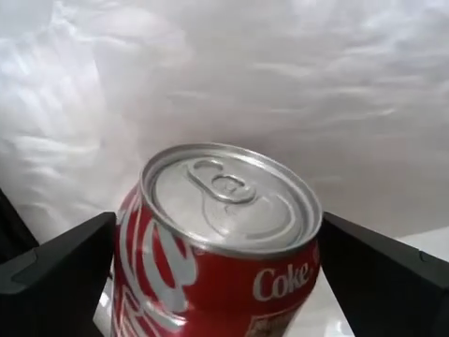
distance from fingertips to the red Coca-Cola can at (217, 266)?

I estimate 3.2 cm.

